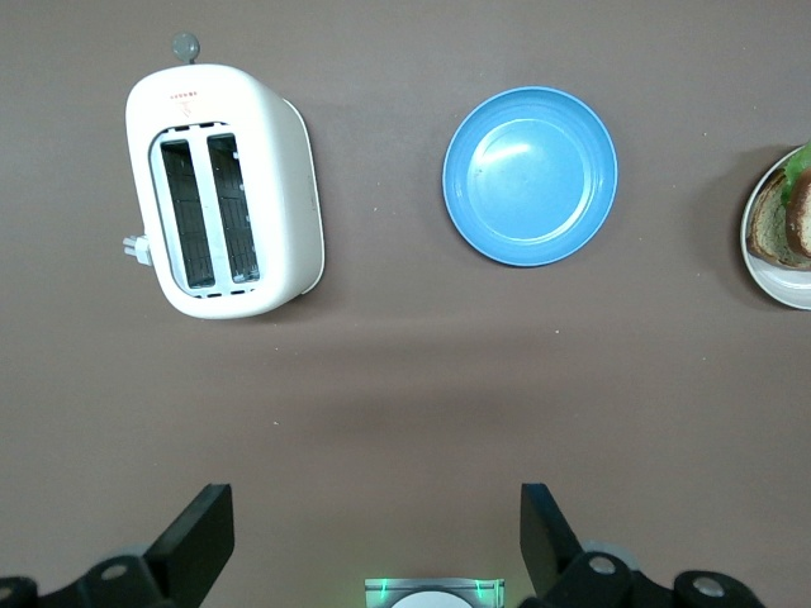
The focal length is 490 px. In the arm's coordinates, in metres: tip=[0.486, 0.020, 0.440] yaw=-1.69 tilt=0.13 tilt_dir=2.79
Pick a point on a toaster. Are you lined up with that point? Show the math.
Toaster: at (221, 155)
Spot straight below the gripper: (411, 281)
Gap right in the image ≈ -0.166 m
Gap up in the image ≈ 0.140 m
Image right, in the arm's axes = (cos(yaw), sin(yaw)) = (cos(-1.69), sin(-1.69)) = (-0.119, -0.993)
Image up, in the arm's axes = (-sin(yaw), cos(yaw)) = (0.993, -0.119)
Move = gap right * image right + gap up * image up = -0.166 * (-0.119, -0.993) + 0.140 * (0.993, -0.119) = (0.159, 0.148) m
New position = tip + move = (0.486, 0.020) + (0.159, 0.148) = (0.645, 0.168) m
Distance to move = sqrt(0.159^2 + 0.148^2) = 0.217 m
Lined up (within 0.02 m)? 0.217 >= 0.02, so no
